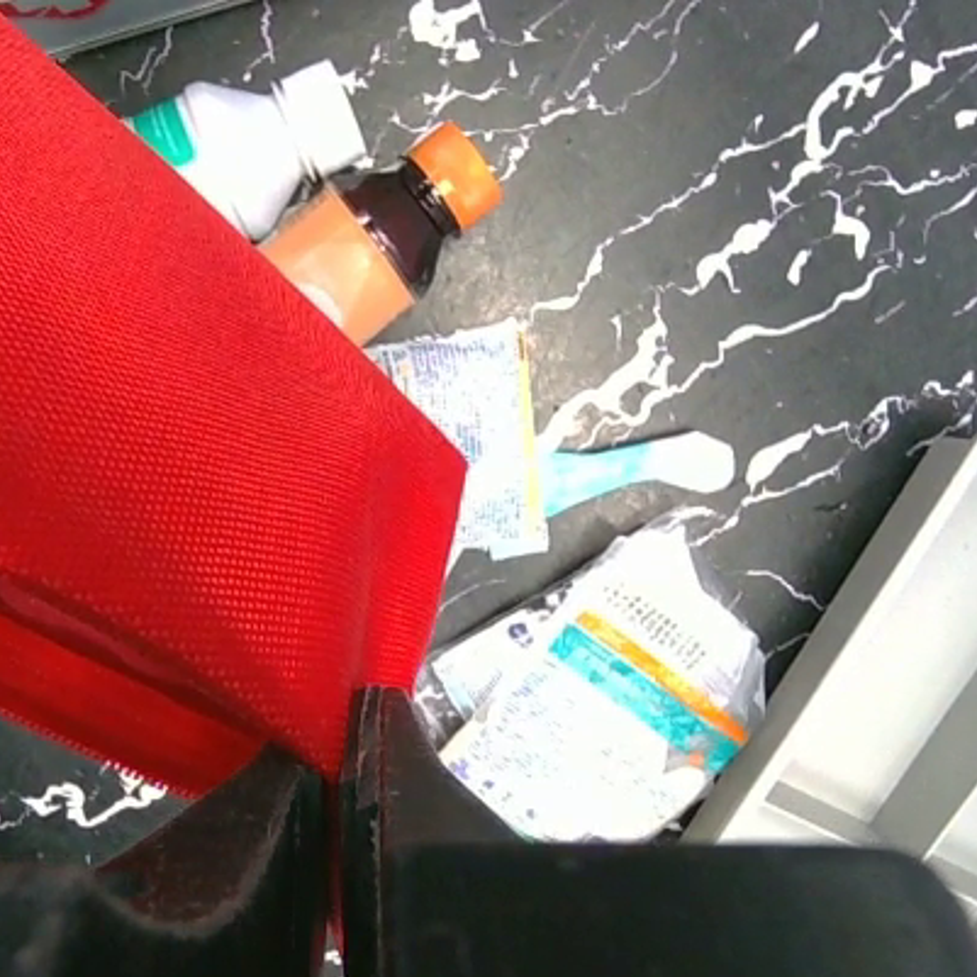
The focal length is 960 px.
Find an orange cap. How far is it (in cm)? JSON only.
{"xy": [449, 159], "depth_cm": 27.6}
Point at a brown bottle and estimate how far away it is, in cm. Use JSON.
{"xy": [356, 249], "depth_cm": 27.4}
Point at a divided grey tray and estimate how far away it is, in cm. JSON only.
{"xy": [973, 712], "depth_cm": 34.9}
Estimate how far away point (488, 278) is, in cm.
31.8
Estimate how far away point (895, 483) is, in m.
0.339
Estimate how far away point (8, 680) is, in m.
0.158
